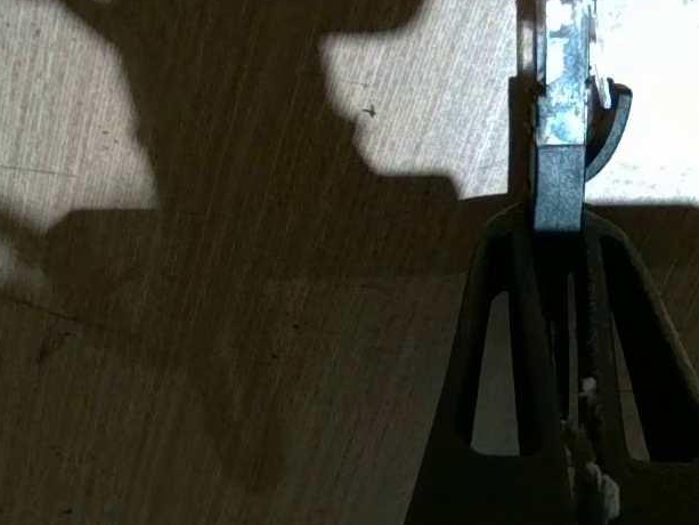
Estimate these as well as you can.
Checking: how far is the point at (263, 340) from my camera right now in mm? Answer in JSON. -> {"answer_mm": 144}
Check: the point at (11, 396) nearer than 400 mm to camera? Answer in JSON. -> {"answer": true}
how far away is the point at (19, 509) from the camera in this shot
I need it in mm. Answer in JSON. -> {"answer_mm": 168}
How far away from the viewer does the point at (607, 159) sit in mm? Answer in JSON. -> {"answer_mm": 116}
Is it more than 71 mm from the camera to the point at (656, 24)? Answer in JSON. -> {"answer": true}
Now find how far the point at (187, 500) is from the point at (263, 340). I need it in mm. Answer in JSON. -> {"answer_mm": 42}
